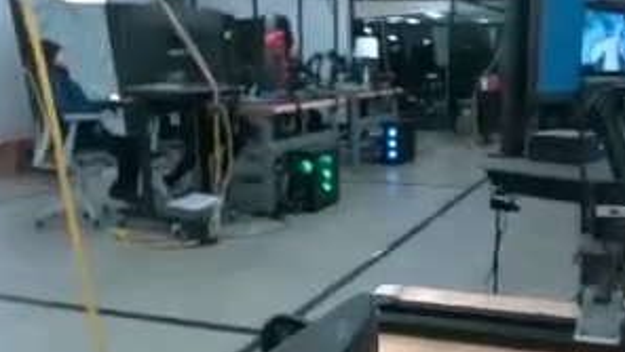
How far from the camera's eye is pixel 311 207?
5.386 meters

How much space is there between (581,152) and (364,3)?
4.951 m

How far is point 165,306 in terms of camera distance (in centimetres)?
351.3

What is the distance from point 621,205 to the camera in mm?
558

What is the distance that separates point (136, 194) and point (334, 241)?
4.439ft

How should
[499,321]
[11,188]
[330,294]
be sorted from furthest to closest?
[11,188], [330,294], [499,321]

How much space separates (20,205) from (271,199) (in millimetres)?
1994

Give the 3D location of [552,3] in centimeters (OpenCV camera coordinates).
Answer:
(40.7, -29.8, 112.1)

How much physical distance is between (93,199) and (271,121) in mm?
1322

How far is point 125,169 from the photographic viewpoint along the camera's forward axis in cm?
480.3

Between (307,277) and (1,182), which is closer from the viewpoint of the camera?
(307,277)

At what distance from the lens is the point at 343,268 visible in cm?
390.8

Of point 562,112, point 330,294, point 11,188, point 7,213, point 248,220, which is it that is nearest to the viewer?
point 562,112

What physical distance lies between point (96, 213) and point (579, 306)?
14.139 feet

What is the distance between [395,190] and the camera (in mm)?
5671

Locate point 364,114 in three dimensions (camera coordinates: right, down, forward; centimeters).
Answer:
(48.2, -54.8, 620.1)

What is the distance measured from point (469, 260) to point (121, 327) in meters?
1.897

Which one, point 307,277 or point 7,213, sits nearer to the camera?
point 307,277

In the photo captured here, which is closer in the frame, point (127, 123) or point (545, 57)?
point (545, 57)

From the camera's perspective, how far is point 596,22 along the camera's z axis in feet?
3.960

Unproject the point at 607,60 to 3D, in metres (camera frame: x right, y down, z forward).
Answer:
(0.568, -0.228, 1.251)

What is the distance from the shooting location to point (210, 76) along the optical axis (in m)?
4.517

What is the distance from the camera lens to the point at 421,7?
5.801 metres
